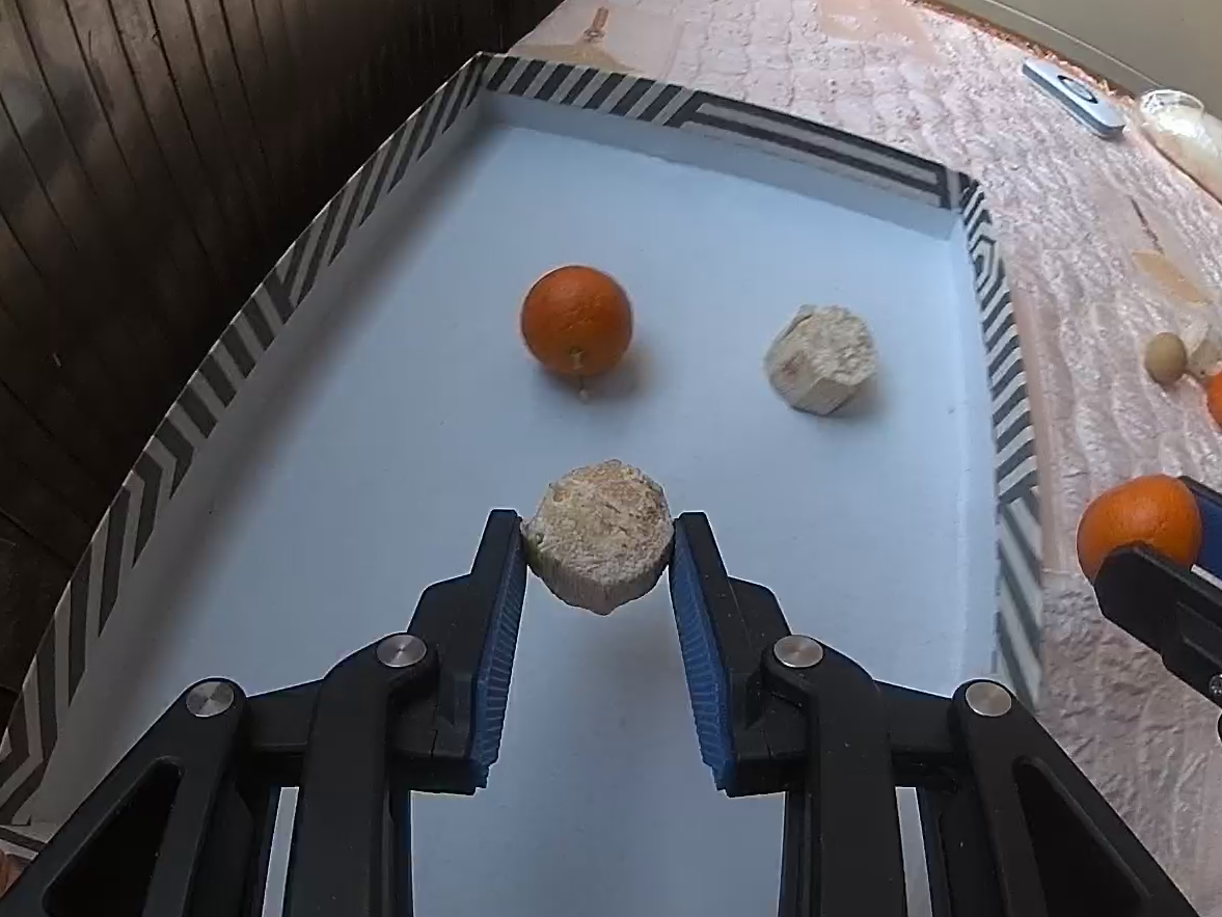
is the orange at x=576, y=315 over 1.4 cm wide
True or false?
true

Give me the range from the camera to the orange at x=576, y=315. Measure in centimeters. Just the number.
17.4

